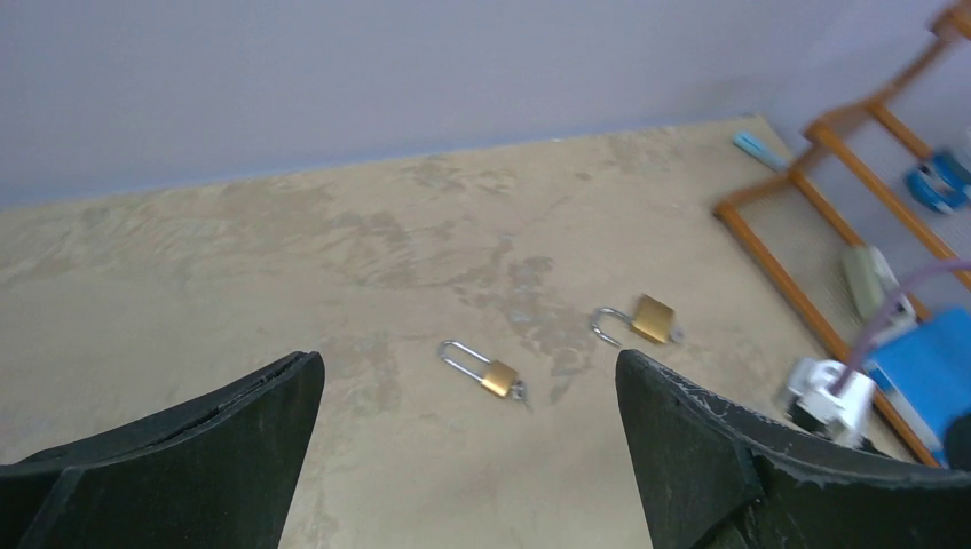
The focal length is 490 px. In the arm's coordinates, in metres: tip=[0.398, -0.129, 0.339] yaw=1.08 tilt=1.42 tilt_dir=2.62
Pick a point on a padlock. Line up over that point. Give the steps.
Padlock: at (500, 380)
Where the gripper would land: (402, 516)
Error right in the image ≈ 0.083 m
Error up in the image ≈ 0.123 m
Image right, in the arm's axes = (cos(yaw), sin(yaw)) = (cos(1.08), sin(1.08)) = (0.471, 0.882)
Image up, in the arm's axes = (-sin(yaw), cos(yaw)) = (-0.882, 0.471)
Move = error right × image right + error up × image up = 0.083 × (0.471, 0.882) + 0.123 × (-0.882, 0.471) = (-0.069, 0.131) m
New position = tip + move = (0.398, -0.129) + (-0.069, 0.131) = (0.329, 0.002) m
Distance to move = √((-0.069)² + 0.131²) = 0.148 m
Lined up to begin with (within 0.02 m)? 0.148 ≥ 0.02, so no
